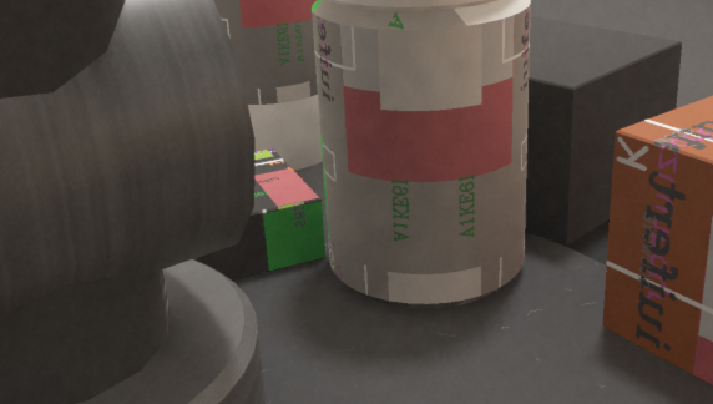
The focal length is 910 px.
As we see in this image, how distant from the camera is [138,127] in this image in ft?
0.764

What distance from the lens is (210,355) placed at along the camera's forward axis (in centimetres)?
27.8

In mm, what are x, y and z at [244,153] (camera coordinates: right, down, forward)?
(-31, -13, 251)

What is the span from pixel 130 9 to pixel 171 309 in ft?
0.359

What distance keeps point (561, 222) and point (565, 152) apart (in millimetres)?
33

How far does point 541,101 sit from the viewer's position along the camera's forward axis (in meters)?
0.385

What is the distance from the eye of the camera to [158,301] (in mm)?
281

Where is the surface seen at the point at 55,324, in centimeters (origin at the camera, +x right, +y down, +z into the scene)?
(-8.2, 3.3, 24.9)

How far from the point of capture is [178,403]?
0.846 ft

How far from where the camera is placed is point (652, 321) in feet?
1.052

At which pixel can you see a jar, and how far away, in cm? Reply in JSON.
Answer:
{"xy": [424, 115], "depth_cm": 32.1}

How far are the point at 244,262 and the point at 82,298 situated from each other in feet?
0.461

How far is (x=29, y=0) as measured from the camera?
206mm

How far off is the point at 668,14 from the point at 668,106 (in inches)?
15.08

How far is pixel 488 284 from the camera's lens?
357 mm
